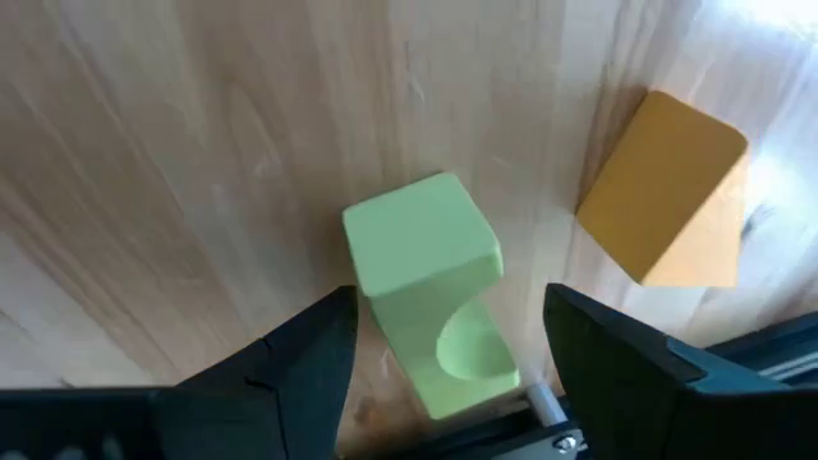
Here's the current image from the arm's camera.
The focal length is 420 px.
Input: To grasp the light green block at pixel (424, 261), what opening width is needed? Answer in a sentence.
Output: Edge to edge, the light green block at pixel (424, 261) spans 2.7cm.
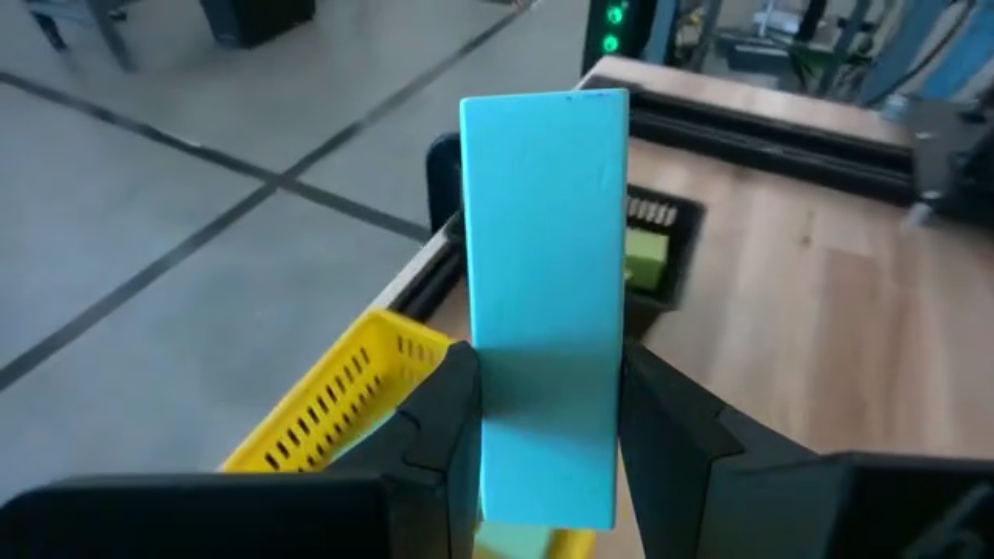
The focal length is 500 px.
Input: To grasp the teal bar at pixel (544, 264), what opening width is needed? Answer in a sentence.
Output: Edge to edge, the teal bar at pixel (544, 264) spans 2.9cm.
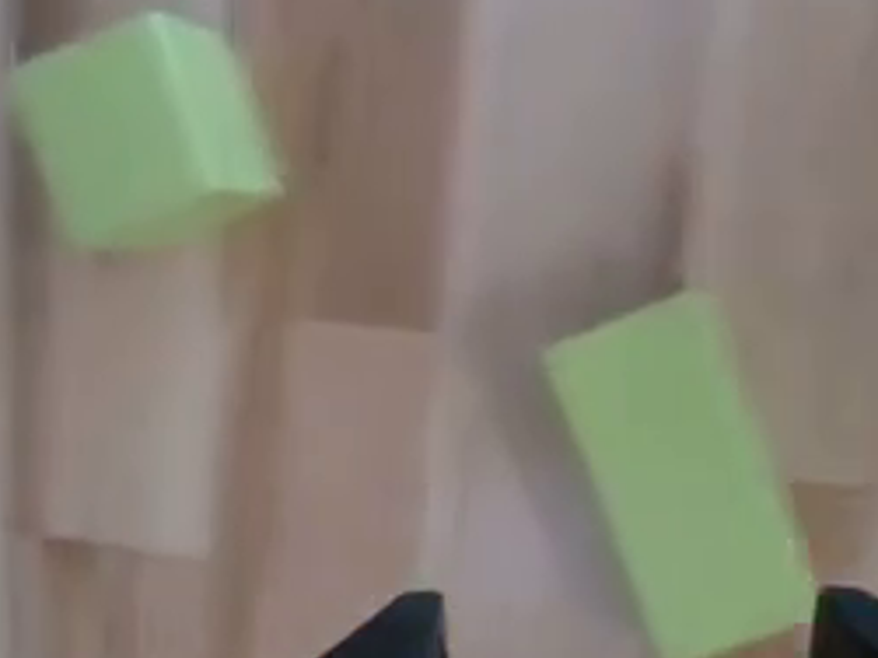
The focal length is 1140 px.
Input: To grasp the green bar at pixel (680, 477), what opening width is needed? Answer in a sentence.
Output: Edge to edge, the green bar at pixel (680, 477) spans 3.1cm.
